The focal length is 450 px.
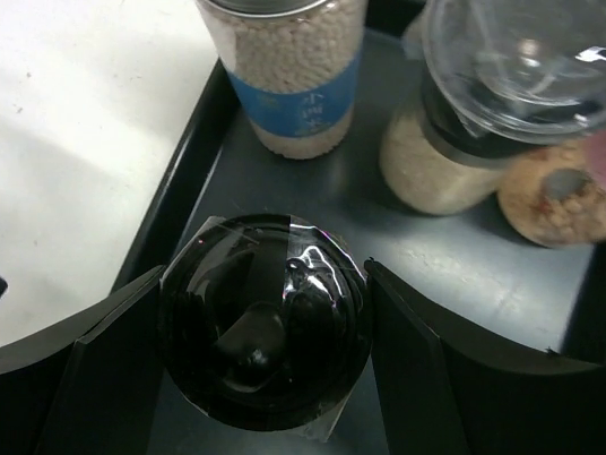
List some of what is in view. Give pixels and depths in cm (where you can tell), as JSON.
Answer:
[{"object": "black tray", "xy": [197, 168], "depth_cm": 24.8}, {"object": "black-lidded jar", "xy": [259, 315], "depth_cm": 11.5}, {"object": "blue-banded grey-capped bottle", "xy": [287, 54], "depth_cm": 14.1}, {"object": "clear-lidded jar", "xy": [508, 66]}, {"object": "pink-capped jar", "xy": [587, 190]}]

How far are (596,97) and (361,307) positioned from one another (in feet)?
0.27

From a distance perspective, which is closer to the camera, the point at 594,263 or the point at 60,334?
the point at 60,334

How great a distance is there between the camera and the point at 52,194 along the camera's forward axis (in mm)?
262

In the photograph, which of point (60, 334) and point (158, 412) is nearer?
point (60, 334)

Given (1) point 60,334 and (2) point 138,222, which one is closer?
(1) point 60,334

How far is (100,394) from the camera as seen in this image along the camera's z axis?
0.291 feet

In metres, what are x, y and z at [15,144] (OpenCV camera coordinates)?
(-0.181, -0.052, 0.268)

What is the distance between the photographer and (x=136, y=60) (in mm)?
272

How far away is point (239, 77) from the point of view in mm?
167

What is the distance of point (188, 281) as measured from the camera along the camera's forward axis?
12.4 cm

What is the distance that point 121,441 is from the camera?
0.10 m

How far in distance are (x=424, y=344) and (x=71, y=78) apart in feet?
0.91

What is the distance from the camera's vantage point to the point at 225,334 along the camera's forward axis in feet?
0.38

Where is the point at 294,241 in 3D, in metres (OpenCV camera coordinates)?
(-0.002, 0.004, 0.125)

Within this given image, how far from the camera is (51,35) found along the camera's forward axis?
0.28 metres

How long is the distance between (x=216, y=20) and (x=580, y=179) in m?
0.20

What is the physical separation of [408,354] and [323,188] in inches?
6.51
